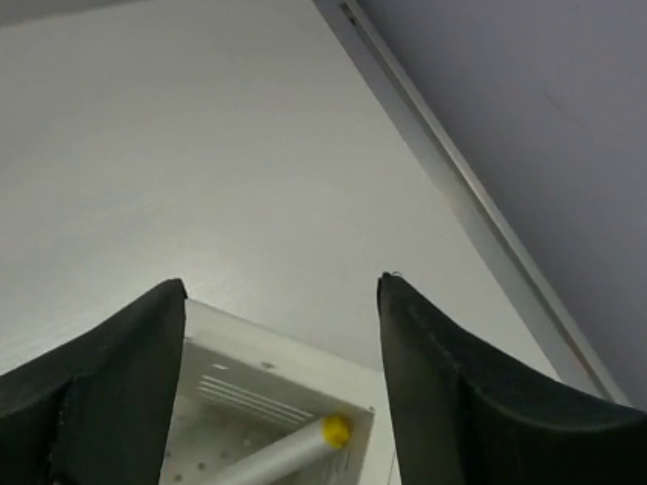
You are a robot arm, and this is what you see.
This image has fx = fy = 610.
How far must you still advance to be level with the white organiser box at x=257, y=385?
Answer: Approx. 0.6 inches
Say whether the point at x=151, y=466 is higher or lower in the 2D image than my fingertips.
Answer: Lower
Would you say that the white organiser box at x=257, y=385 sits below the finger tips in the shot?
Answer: Yes
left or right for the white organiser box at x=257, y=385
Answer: Left
